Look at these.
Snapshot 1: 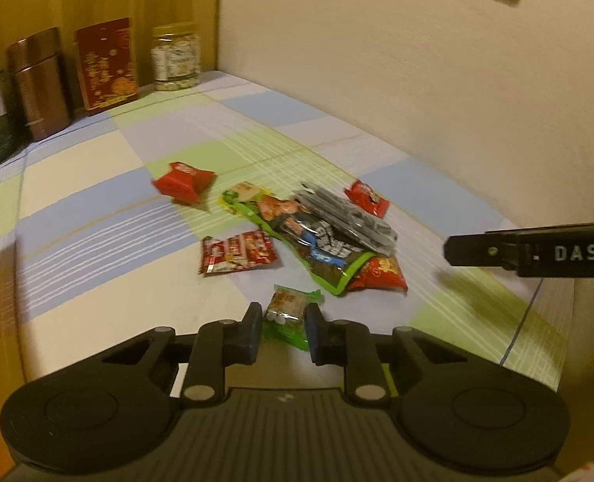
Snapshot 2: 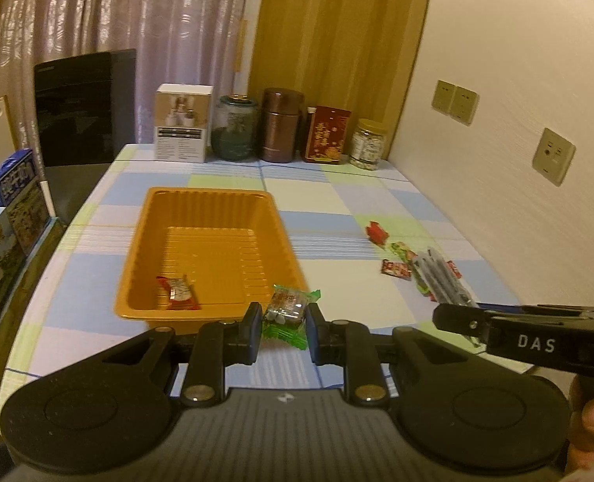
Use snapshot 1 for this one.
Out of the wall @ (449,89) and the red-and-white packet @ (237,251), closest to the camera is the red-and-white packet.
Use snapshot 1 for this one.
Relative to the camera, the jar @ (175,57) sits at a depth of 17 inches.
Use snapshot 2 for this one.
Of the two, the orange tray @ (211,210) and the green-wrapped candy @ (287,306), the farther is the orange tray.
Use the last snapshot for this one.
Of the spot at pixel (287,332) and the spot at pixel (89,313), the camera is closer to the spot at pixel (287,332).
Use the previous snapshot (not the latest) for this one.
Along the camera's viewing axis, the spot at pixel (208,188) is 11 inches out.
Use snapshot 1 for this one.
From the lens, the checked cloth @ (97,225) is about 9 inches away.
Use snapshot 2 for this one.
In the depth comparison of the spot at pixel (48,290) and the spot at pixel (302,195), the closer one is the spot at pixel (48,290).
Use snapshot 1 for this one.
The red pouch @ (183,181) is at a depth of 9 inches.
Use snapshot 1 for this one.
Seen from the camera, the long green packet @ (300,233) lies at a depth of 8 inches.
